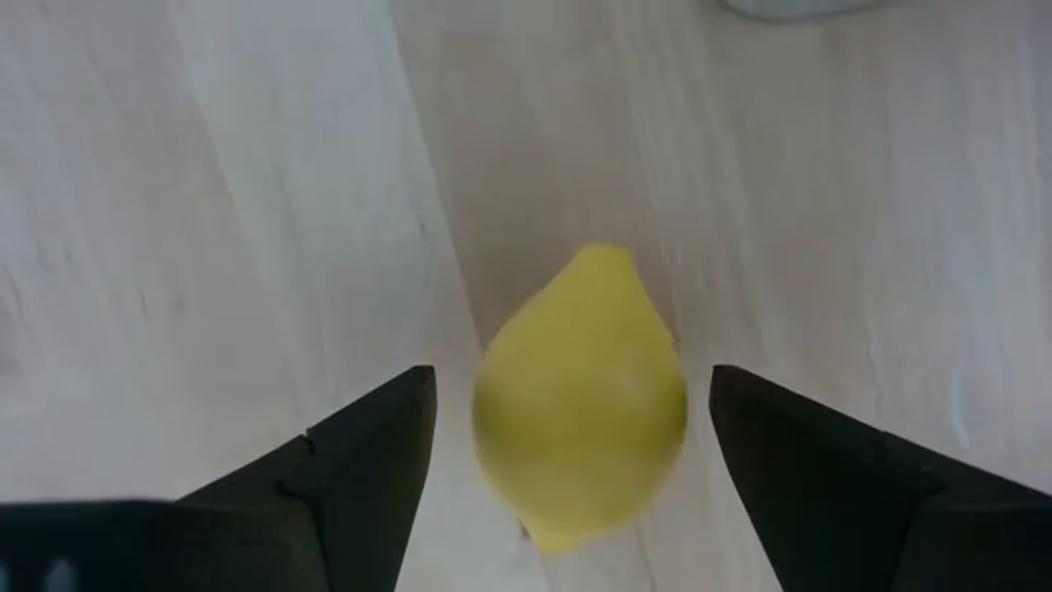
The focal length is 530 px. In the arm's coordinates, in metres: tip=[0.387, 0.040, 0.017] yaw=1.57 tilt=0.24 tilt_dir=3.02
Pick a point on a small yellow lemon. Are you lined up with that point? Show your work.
Small yellow lemon: pixel (579, 395)
Where the gripper would land: (579, 394)
Offset right in the picture ≈ -0.002 m
Offset up in the picture ≈ 0.005 m
Picture right, in the arm's axes = (cos(yaw), sin(yaw)) = (cos(1.57), sin(1.57)) = (0.001, 1.000)
Picture up, in the arm's axes = (-sin(yaw), cos(yaw)) = (-1.000, 0.001)
Move = offset right × picture right + offset up × picture up = -0.002 × (0.001, 1.000) + 0.005 × (-1.000, 0.001) = (-0.005, -0.002) m
New position = tip + move = (0.387, 0.040) + (-0.005, -0.002) = (0.382, 0.038) m
Distance to move = √((-0.005)² + (-0.002)²) = 0.005 m
Lined up (within 0.02 m)? 0.005 < 0.02, so yes
